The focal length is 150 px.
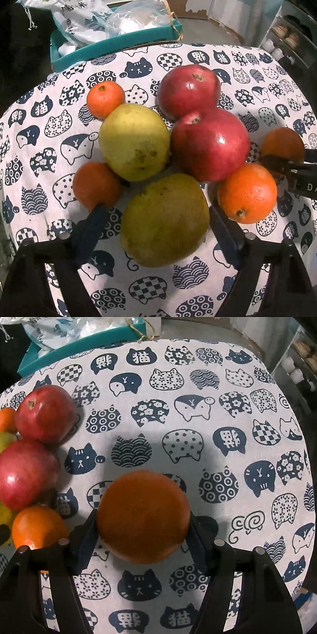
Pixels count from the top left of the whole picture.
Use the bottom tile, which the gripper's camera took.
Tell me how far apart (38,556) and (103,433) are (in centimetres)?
13.2

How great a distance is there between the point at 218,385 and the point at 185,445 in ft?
0.324

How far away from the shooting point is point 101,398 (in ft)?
0.509

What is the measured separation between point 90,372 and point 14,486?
0.168 metres

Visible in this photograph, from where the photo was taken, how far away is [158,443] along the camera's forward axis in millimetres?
148

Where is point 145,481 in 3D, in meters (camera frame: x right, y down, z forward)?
(-0.008, 0.004, 0.093)

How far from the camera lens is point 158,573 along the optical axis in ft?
0.394

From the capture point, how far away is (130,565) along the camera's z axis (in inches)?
4.80

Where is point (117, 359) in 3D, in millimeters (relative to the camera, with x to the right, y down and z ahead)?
(-50, -154, 150)

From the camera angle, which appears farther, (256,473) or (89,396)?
(89,396)

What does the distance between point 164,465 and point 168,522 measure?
0.070m

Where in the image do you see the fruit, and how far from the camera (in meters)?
(144, 516), 0.082 meters

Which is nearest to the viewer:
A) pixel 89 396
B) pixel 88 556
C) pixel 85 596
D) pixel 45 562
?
pixel 45 562

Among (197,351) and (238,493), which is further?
(197,351)

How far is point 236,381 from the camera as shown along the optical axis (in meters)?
0.153

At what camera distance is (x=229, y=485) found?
13.7cm

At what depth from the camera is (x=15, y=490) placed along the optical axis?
0.075 meters

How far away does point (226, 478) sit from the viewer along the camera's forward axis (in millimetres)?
138
